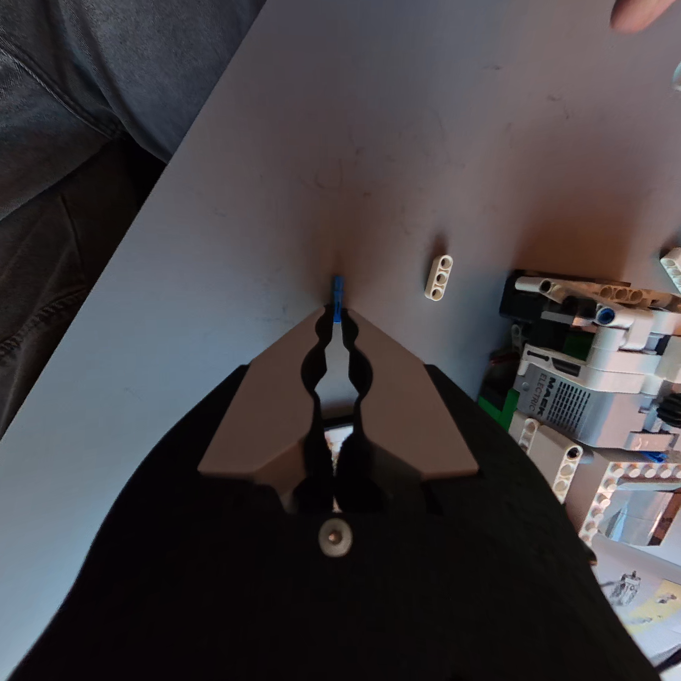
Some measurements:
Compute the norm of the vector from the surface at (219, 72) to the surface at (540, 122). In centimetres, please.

approx 24.2 centimetres

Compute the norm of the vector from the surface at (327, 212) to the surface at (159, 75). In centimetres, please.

approx 23.1 centimetres

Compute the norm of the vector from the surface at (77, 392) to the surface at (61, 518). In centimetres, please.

approx 8.7 centimetres

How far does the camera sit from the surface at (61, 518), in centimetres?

I'd estimate 17.2 centimetres.

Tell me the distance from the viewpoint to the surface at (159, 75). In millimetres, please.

The surface at (159, 75) sits about 236 millimetres away.

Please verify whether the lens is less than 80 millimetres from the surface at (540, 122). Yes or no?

no

